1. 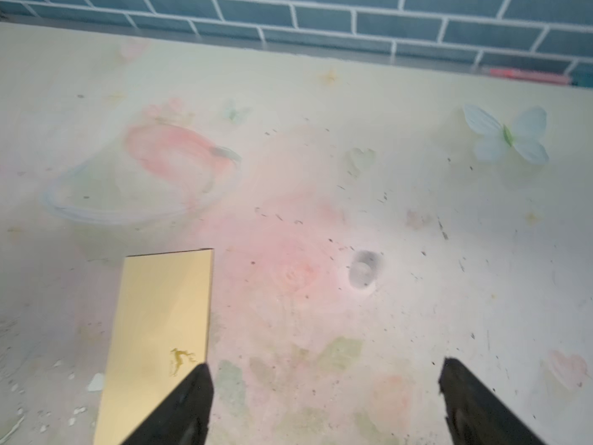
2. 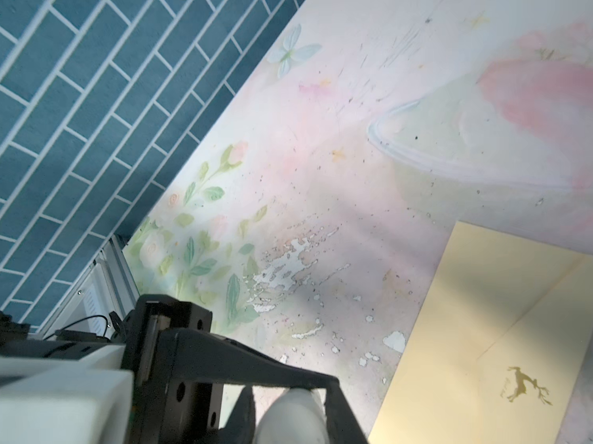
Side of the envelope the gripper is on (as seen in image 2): left
